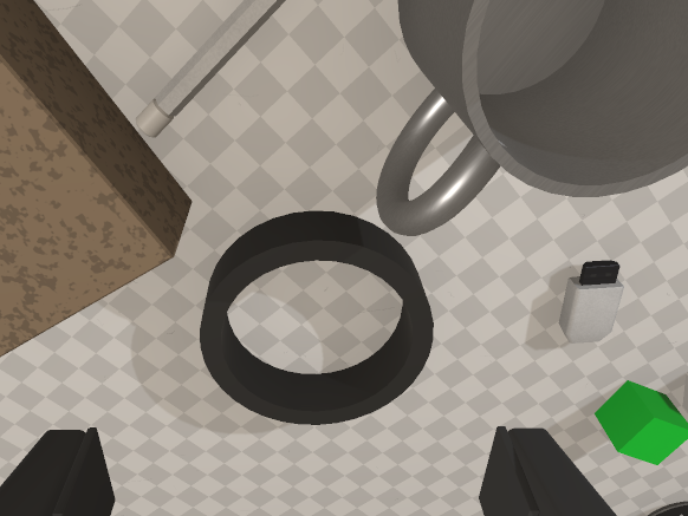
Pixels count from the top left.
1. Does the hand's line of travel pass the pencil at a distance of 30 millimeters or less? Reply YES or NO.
NO
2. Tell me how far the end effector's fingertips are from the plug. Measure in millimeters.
roughly 191 millimeters
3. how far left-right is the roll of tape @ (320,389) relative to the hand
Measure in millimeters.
Probably 9 millimeters to the right.
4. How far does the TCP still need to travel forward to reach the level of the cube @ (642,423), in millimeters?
123 millimeters forward.
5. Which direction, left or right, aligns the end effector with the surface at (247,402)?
left
